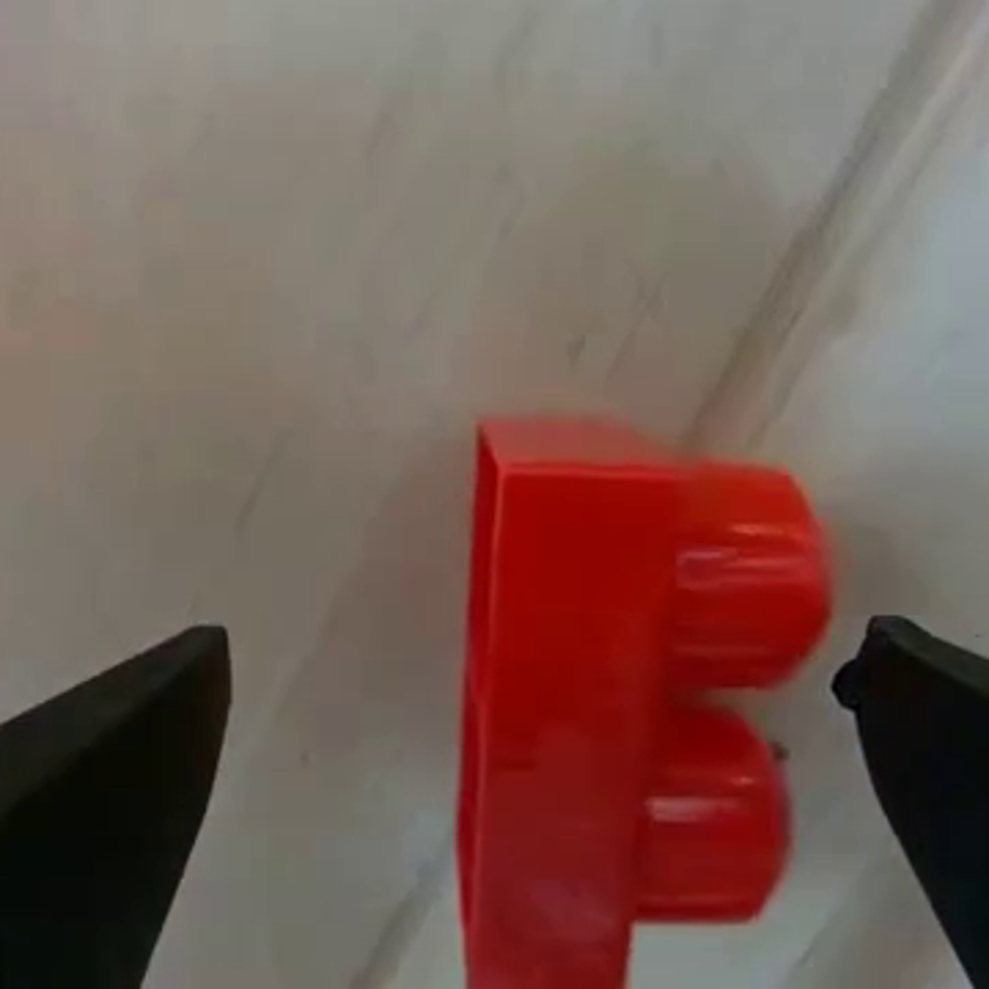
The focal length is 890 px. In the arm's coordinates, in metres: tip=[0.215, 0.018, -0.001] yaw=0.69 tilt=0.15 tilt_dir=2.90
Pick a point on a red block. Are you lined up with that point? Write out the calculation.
Red block: pixel (646, 550)
Going straight down, the gripper lands at: (537, 658)
Error right in the image ~ 0.010 m
Error up in the image ~ 0.019 m
Image right, in the arm's axes = (cos(yaw), sin(yaw)) = (cos(0.69), sin(0.69)) = (0.771, 0.637)
Image up, in the arm's axes = (-sin(yaw), cos(yaw)) = (-0.637, 0.771)
Move = error right * image right + error up * image up = 0.010 * (0.771, 0.637) + 0.019 * (-0.637, 0.771) = (-0.004, 0.021) m
Target = tip + move = (0.215, 0.018) + (-0.004, 0.021) = (0.211, 0.039) m
Distance to move = sqrt((-0.004)**2 + 0.021**2) = 0.021 m
Lined up (within 0.02 m)? 0.021 >= 0.02, so no
